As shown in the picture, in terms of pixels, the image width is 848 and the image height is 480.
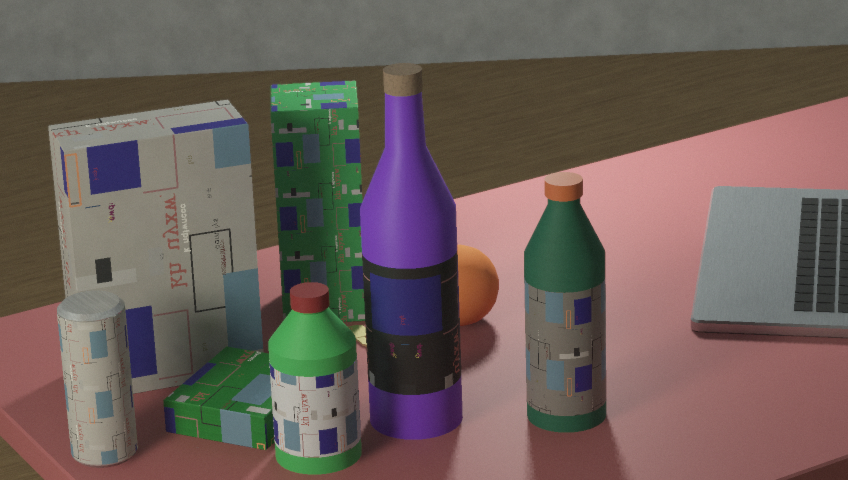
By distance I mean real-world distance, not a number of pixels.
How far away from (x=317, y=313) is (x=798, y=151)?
2.648ft

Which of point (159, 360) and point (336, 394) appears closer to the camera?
point (336, 394)

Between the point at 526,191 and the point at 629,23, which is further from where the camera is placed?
the point at 629,23

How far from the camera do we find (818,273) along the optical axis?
86.44 inches

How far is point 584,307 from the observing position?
1915 mm

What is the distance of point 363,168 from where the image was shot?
4.713 meters

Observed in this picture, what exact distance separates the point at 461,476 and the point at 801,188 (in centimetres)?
64.6

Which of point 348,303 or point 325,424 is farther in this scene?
point 348,303

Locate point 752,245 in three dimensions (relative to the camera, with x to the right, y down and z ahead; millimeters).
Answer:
(306, 5, 2262)

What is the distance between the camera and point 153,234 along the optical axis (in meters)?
1.999

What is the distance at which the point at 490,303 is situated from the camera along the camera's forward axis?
2129mm

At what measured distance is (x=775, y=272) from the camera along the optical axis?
7.229 feet

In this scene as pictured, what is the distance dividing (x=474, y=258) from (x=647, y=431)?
258 mm

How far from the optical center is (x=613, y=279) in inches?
87.83

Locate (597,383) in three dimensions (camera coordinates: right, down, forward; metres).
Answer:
(0.139, 0.115, 1.950)

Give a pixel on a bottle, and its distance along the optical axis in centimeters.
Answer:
[565, 313], 191.4 centimeters

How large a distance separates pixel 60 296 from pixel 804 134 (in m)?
1.947

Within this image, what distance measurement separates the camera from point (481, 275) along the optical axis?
211.6 centimetres
